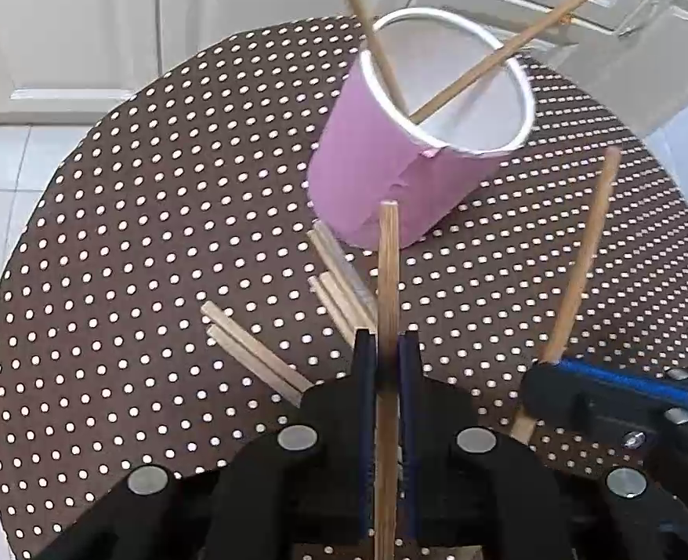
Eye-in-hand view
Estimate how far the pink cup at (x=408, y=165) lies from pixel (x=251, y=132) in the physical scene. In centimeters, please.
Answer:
12.2 centimeters
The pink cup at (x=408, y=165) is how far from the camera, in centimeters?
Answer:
18.2 centimeters
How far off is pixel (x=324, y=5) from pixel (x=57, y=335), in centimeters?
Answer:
64.8 centimeters
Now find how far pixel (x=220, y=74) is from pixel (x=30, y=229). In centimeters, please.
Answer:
14.6 centimeters
